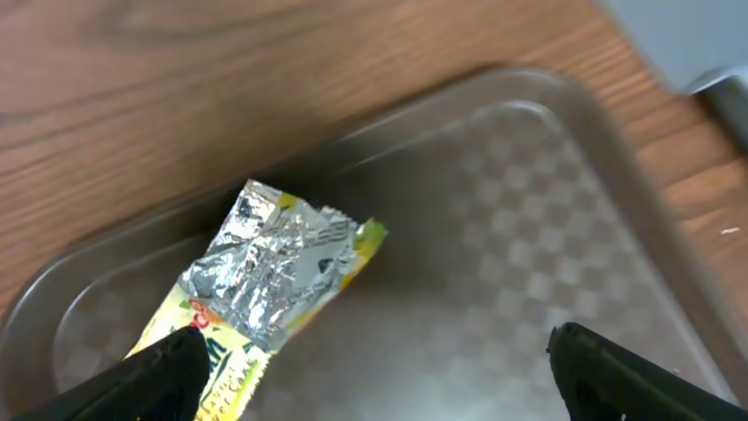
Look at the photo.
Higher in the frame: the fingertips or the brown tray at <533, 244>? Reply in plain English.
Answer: The brown tray at <533, 244> is higher in the frame.
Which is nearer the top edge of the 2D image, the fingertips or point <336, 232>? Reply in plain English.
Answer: Point <336, 232> is closer to the top edge than the fingertips.
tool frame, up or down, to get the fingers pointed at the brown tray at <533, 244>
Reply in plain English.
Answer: In gripper coordinates, pointing straight at the brown tray at <533, 244> requires the gripper to move down.
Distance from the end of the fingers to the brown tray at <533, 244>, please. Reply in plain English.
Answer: The distance separating the brown tray at <533, 244> from the fingertips is 12.4 cm.
